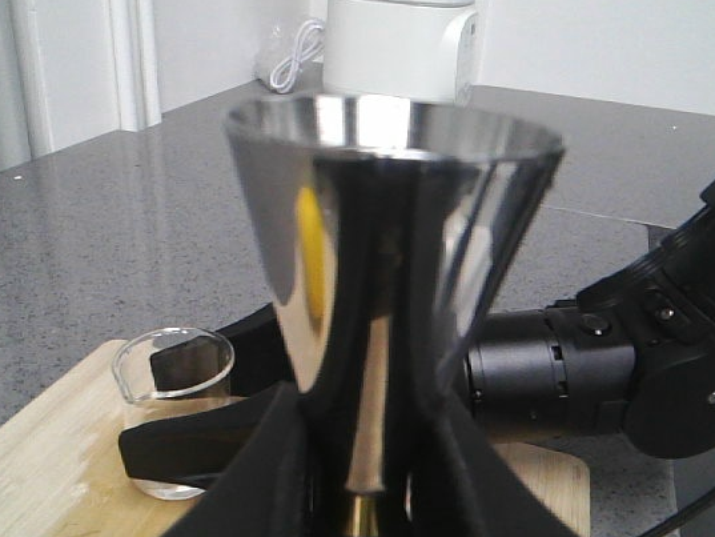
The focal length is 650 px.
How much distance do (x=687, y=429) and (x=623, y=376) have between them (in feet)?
0.123

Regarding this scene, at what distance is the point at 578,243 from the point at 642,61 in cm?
64.7

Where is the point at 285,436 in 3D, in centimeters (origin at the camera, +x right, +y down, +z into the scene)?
(-0.9, 2.2, 8.8)

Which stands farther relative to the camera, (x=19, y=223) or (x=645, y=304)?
(x=19, y=223)

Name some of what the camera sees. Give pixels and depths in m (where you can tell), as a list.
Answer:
- steel jigger (388, 275): 0.077 m
- beaker (175, 400)

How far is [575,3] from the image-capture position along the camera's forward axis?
3.561 feet

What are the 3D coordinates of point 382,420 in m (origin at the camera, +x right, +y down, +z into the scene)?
(0.003, 0.020, 0.088)

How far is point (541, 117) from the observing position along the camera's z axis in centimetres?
100.1

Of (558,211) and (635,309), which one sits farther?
(558,211)

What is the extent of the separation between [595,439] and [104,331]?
0.308 meters

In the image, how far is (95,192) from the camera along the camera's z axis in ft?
2.080

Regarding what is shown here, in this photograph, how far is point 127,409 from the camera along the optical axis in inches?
10.81

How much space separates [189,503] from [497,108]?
34.63 inches

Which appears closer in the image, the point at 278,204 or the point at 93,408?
the point at 278,204

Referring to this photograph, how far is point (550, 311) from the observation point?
0.291 m

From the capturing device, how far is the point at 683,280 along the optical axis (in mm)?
267

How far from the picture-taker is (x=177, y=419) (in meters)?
0.267

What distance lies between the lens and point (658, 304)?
270 mm
